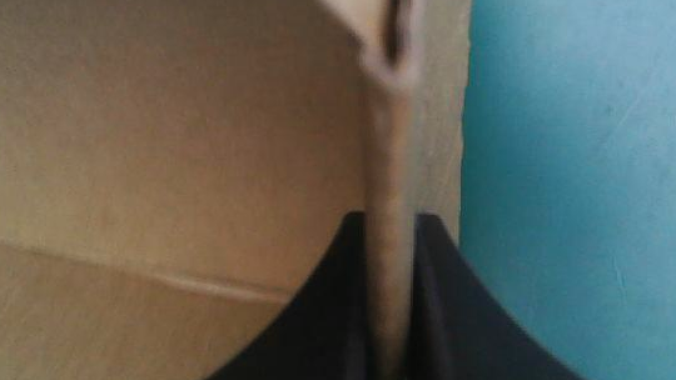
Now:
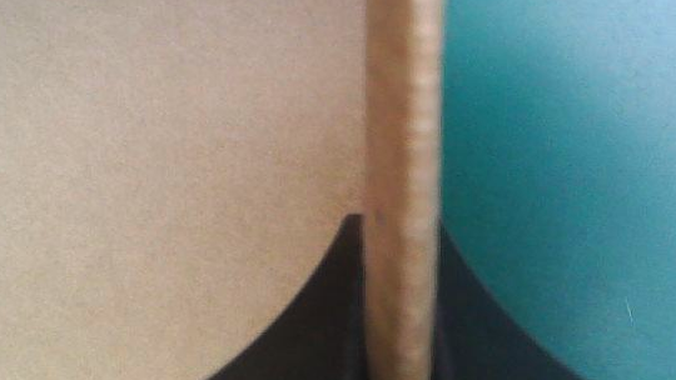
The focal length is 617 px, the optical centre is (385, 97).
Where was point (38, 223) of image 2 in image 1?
out of view
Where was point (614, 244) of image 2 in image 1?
[604, 178]
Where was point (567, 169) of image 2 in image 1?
[548, 90]
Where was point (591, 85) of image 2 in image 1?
out of view
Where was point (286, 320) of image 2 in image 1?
on the gripper
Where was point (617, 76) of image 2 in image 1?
out of view
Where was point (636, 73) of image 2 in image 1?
out of view
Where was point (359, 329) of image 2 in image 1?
on the gripper
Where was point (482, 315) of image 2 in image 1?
on the gripper
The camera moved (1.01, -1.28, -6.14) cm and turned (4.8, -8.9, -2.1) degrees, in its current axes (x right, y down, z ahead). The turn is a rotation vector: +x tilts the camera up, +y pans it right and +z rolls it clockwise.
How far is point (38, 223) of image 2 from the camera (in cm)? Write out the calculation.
In image 1: out of view, so can't triangulate
Depth by eye: about 21.1 cm
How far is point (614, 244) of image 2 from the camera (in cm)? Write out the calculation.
In image 1: (604, 178)
Lens distortion: small
With the camera's turn undone = (604, 178) rotated by (-4.8, 8.9, 2.1) degrees = (719, 250)
Parallax in x = 719 - 614 = 105 px
Pixels from centre = 719 - 385 = 334 px
Depth = (focal length * move right - pixels from centre * move ahead) / parallax = (617 * 1.01 - 334 * (-6.14)) / 105 = (623.17 - (-2050.76)) / 105 = 2673.93 / 105 = 25.5 cm
